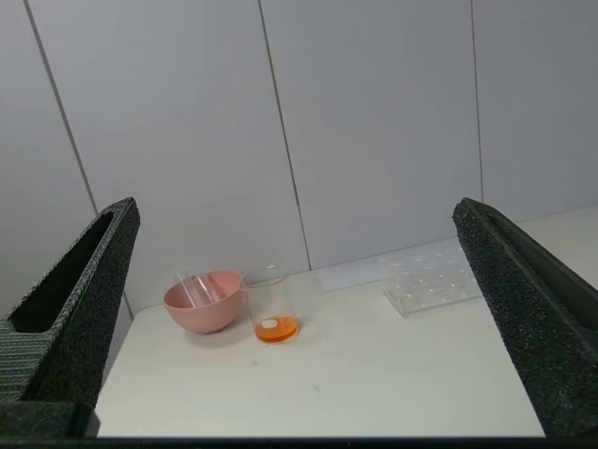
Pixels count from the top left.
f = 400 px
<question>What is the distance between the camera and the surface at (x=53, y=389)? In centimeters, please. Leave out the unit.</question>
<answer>6.8</answer>
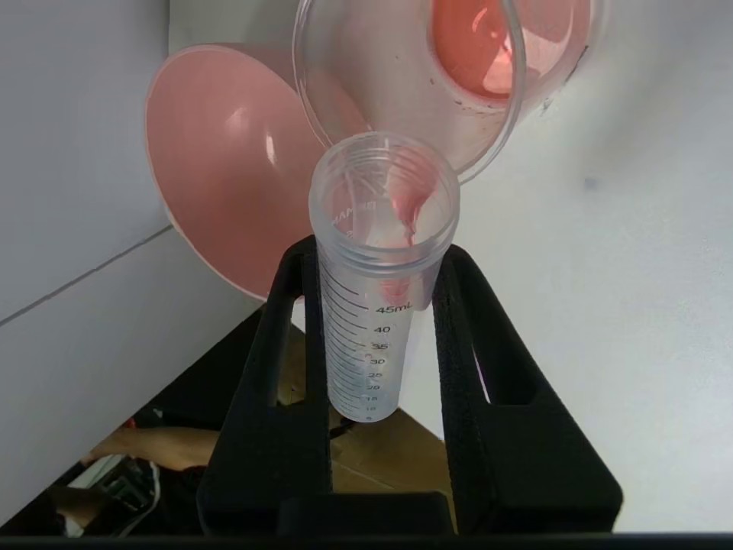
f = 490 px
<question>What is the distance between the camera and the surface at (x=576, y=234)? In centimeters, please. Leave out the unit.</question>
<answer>26.4</answer>
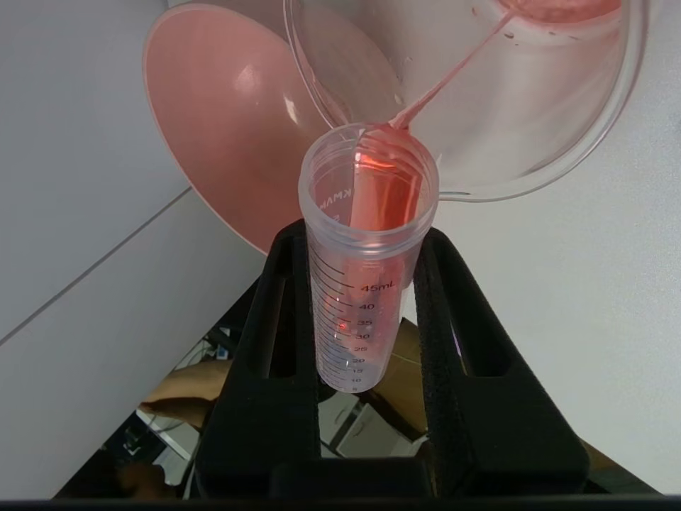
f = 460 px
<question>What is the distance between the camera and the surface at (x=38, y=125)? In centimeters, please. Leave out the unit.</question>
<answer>26.4</answer>
